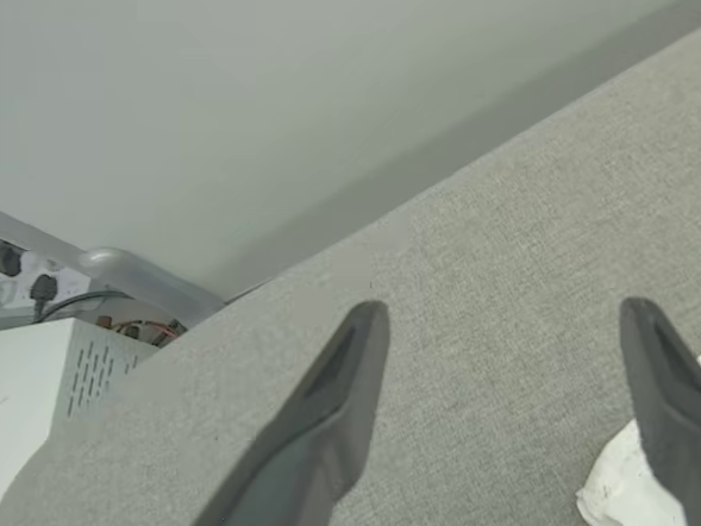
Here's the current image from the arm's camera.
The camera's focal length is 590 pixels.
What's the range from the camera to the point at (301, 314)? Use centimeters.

Along the camera's viewing axis, the point at (301, 314) is 29.5 centimeters out.

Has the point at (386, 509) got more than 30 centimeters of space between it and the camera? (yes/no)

no

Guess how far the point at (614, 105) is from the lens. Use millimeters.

The z-distance from the camera to the point at (614, 105) is 251 millimeters.

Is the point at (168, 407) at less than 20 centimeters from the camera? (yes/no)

no

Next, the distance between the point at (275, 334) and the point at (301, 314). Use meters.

Straight-line distance, the point at (275, 334) to the point at (301, 314): 0.016 meters.

